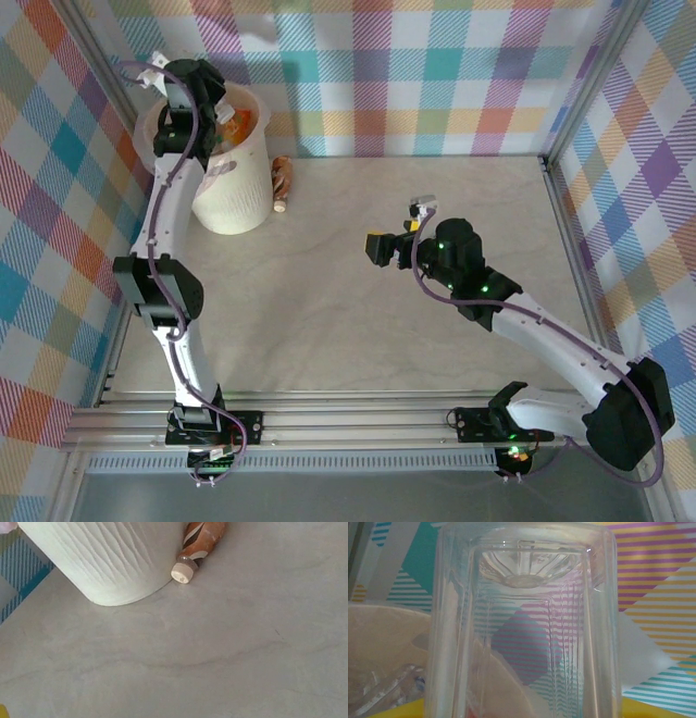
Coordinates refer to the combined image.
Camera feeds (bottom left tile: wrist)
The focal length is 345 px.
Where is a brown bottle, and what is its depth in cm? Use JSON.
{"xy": [203, 534], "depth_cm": 53.2}
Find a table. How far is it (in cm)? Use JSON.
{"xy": [267, 669], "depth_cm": 38.5}
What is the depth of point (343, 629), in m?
0.384
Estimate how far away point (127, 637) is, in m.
0.505
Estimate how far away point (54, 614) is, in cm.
61.7
